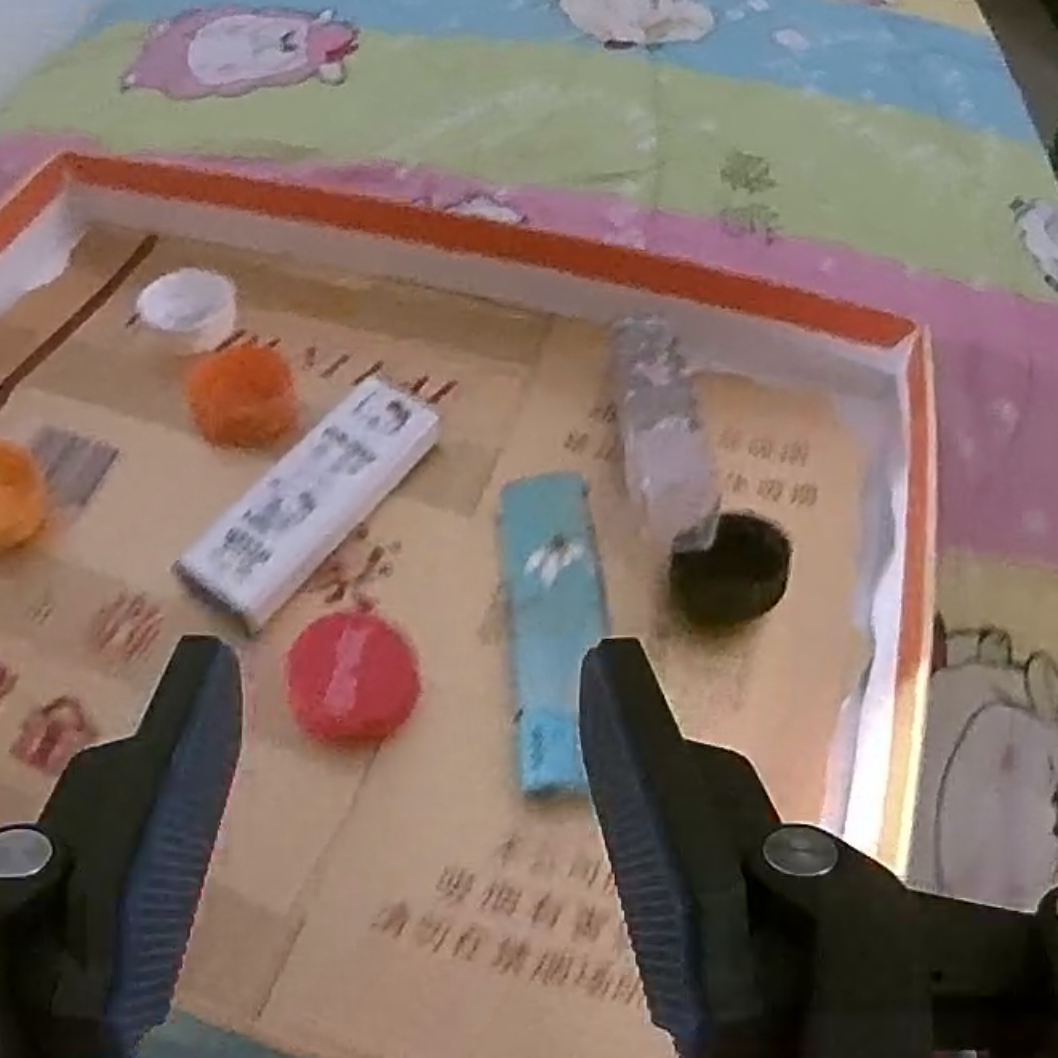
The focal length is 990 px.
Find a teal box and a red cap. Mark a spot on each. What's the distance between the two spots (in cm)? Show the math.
Teal box: at (543, 629), depth ≈ 22.1 cm
Red cap: at (352, 673), depth ≈ 21.3 cm
Difference in the image plane ≈ 4.4 cm
Depth difference = 22.1 − 21.3 = 0.8 cm
Total distance = √(difference in the image plane² + depth difference²) = √(4.4² + 0.8²) = 4.5 cm
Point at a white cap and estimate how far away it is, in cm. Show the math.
Position in the image: (188, 304)
Opposite edges: (135, 309), (236, 309)
Size in the image = 236 − 135 = 101 px
Physical size ≈ 3.3 cm
Distance from the camera = focal length × physical size ÷ size in the image = 990 × 3.3 ÷ 101 = 32.3 cm
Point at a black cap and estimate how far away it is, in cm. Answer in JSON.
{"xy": [733, 569], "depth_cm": 22.5}
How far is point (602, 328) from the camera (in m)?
0.31
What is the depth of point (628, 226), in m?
0.35
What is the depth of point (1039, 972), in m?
0.06
